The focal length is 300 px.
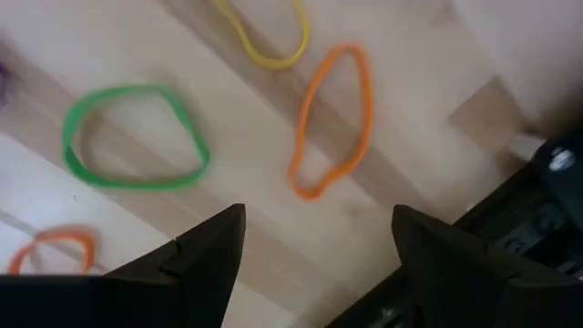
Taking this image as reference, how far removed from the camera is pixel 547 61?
0.471ft

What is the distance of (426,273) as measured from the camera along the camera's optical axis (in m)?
0.084

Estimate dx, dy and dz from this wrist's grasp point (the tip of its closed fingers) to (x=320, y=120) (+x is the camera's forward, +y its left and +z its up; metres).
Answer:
(0.035, -0.003, 0.040)

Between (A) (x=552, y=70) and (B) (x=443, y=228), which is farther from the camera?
(A) (x=552, y=70)

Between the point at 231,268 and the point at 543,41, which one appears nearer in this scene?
the point at 231,268

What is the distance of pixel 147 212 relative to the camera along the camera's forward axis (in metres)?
0.154

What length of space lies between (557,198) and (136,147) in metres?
0.206

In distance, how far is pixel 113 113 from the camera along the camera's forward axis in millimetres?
133

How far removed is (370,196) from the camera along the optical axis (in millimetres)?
163

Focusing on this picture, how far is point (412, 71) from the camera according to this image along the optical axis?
0.139 meters

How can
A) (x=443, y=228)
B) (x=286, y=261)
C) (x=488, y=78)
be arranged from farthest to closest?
(x=286, y=261)
(x=488, y=78)
(x=443, y=228)

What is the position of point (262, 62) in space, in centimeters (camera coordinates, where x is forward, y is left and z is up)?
(13.1, 1.3, 4.6)

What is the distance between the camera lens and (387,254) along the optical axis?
0.594ft

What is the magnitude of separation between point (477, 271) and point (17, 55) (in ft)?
0.579

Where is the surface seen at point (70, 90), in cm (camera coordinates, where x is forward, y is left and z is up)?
(12.7, 9.6, 3.3)

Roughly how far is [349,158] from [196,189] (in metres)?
0.080

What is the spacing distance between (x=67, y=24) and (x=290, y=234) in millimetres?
140

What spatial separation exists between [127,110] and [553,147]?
0.197 m

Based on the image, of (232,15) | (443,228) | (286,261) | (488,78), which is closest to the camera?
(443,228)

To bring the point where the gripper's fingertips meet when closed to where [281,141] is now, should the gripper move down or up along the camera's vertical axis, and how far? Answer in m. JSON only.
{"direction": "up", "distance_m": 0.030}

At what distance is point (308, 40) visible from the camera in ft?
0.424

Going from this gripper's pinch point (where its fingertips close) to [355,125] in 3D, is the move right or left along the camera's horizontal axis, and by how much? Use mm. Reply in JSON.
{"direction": "right", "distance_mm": 21}

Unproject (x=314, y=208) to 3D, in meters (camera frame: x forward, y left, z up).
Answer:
(0.163, -0.012, -0.023)

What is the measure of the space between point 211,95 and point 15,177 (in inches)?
4.03

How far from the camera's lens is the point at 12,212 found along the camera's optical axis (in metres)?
0.146

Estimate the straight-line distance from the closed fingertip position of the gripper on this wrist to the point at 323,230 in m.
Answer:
0.063

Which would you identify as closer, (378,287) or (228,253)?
(228,253)
